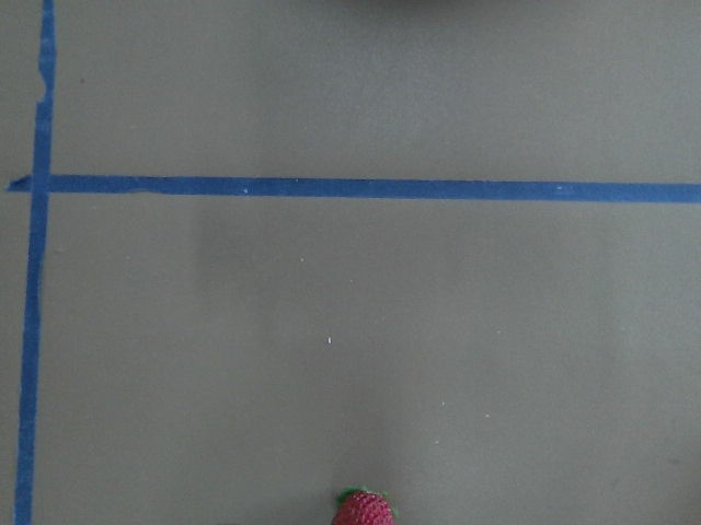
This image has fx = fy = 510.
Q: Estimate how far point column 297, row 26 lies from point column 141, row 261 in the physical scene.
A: ~14.5 centimetres.
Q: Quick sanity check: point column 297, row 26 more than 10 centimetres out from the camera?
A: Yep.
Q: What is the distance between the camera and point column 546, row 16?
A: ~25.9 centimetres.
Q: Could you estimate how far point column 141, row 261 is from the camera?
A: ~26.0 centimetres.
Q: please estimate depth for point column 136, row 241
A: ~26.0 centimetres.
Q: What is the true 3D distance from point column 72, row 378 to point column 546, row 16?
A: ~30.5 centimetres.
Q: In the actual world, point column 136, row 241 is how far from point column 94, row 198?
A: ~3.1 centimetres.
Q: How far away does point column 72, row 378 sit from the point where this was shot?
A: ~25.9 centimetres.
